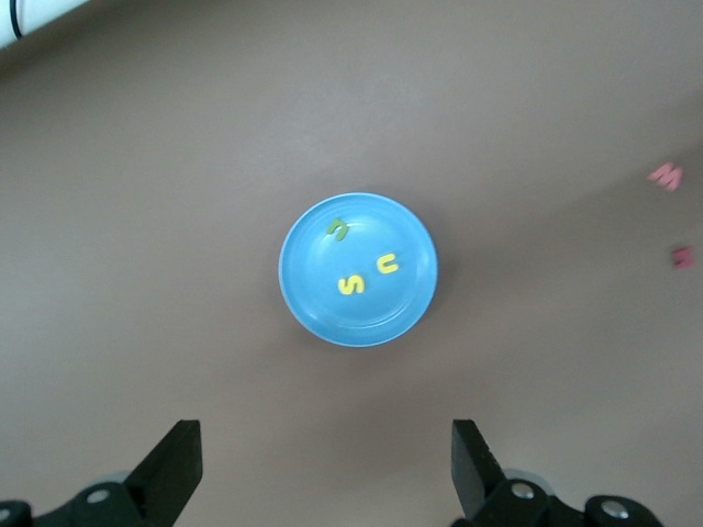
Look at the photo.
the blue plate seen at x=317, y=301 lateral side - Left
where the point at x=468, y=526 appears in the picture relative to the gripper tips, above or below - Below
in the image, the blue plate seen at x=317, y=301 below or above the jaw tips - Above
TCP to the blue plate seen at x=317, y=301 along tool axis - 393 mm
